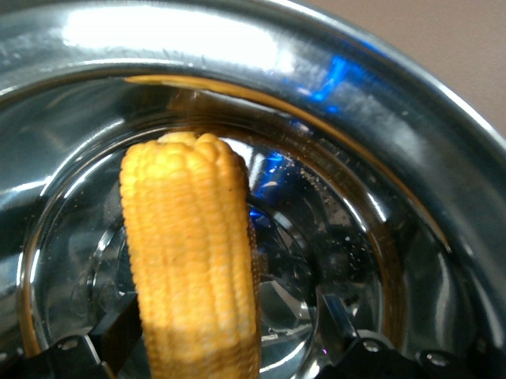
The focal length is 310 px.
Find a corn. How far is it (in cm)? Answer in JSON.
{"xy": [183, 181], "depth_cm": 11.7}
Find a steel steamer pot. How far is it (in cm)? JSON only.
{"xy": [376, 200], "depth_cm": 15.1}
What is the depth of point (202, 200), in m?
0.120
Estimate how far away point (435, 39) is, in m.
0.189
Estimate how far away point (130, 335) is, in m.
0.136
